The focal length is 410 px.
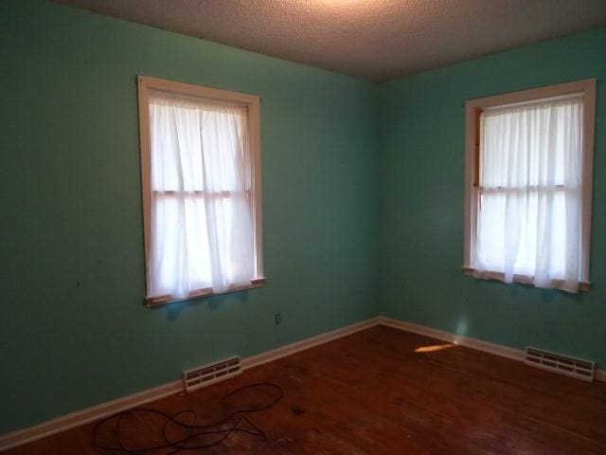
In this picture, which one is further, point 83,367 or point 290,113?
point 290,113

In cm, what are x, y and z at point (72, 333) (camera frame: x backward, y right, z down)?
(-272, -151, 69)

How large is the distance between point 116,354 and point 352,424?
1687 mm

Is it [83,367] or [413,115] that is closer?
[83,367]

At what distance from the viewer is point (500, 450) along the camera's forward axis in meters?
2.41

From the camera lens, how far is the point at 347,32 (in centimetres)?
317

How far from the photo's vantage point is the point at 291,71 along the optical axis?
386 centimetres

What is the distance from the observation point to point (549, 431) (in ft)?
8.47

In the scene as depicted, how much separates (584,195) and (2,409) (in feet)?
14.0

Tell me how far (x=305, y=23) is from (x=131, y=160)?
1.58m

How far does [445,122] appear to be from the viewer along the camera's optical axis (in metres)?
4.11

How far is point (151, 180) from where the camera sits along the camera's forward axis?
2988 millimetres

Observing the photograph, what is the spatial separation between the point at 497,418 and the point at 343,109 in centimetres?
309

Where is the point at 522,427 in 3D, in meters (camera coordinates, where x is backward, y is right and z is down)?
(-2.63, 1.39, 1.27)

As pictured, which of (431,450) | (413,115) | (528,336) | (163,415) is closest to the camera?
(431,450)

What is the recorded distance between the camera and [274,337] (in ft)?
12.5

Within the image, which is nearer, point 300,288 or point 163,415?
point 163,415

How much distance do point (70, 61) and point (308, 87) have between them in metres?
2.06

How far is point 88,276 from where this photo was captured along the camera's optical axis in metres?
2.78

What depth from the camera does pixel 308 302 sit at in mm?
4098

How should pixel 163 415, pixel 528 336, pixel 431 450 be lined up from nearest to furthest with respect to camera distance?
pixel 431 450
pixel 163 415
pixel 528 336

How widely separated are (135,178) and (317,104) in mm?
1952

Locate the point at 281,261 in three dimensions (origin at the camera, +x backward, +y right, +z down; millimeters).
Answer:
(-3852, -198, 312)
